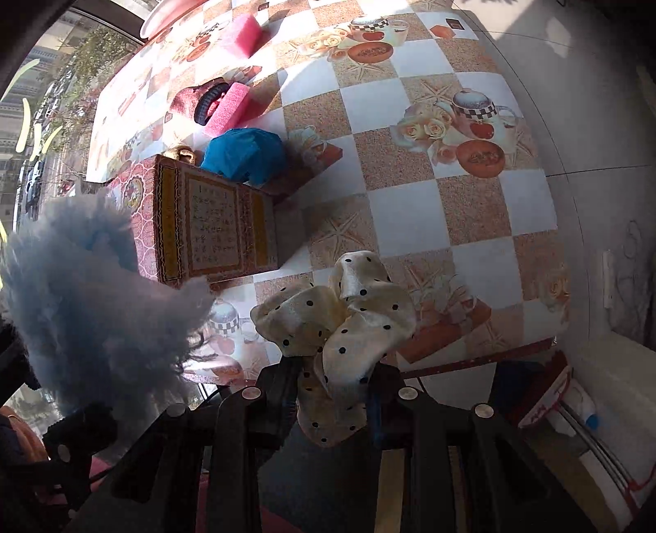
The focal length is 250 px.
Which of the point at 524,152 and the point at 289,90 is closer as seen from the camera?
the point at 524,152

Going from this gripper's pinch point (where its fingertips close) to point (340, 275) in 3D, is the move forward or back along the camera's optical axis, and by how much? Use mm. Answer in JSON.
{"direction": "back", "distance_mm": 21}

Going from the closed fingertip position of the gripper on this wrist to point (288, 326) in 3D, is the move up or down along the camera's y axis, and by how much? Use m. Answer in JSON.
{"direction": "up", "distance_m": 0.018}

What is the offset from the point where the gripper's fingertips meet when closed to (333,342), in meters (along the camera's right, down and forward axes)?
(0.000, -0.014, -0.040)

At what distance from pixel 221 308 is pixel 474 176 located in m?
0.294

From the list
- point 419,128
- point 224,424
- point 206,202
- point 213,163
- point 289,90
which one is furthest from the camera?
point 289,90

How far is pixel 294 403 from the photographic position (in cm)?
8.4

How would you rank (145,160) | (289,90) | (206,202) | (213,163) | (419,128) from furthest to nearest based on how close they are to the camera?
(289,90) > (419,128) > (213,163) > (206,202) > (145,160)

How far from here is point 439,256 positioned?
0.208m

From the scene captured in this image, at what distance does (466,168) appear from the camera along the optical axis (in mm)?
192

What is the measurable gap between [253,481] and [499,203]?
25.6 centimetres

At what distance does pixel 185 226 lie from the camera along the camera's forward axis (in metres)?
0.124

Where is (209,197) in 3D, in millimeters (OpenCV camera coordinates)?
(-79, -54, 144)

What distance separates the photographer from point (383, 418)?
7.2 centimetres

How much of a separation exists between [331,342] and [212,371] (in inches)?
10.11

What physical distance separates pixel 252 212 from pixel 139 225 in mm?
105

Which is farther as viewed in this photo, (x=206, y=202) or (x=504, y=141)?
(x=504, y=141)

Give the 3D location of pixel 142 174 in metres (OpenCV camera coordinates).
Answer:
(-0.102, -0.057, 0.100)

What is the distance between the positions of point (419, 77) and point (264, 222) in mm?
223

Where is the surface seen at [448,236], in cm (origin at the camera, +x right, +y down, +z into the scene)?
(10.4, -3.8, 20.4)

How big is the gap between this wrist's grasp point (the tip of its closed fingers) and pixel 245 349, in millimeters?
167

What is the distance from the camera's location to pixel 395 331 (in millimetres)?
93

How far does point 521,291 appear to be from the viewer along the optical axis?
7.40 inches

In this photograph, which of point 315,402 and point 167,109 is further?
point 167,109

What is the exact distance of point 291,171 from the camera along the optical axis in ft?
0.761

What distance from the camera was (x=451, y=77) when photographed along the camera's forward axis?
0.180 m
